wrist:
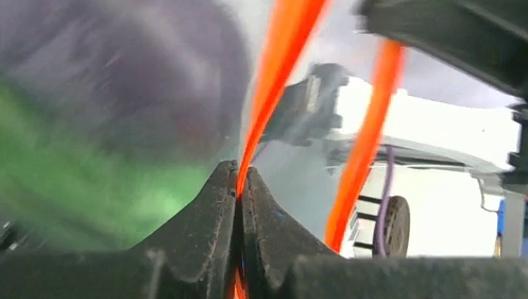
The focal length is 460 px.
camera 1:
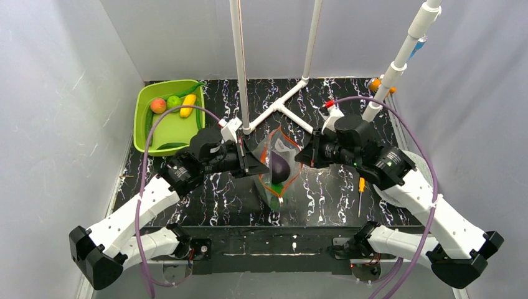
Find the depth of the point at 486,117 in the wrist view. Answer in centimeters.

48.1 centimetres

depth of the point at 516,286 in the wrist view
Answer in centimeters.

3.4 centimetres

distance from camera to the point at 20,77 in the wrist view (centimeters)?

35.4 centimetres

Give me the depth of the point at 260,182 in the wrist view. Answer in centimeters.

12.3 centimetres

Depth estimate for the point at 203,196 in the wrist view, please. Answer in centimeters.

11.1 centimetres

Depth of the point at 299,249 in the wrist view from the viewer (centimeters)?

8.2 centimetres

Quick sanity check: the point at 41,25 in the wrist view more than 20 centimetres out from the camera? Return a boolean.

true

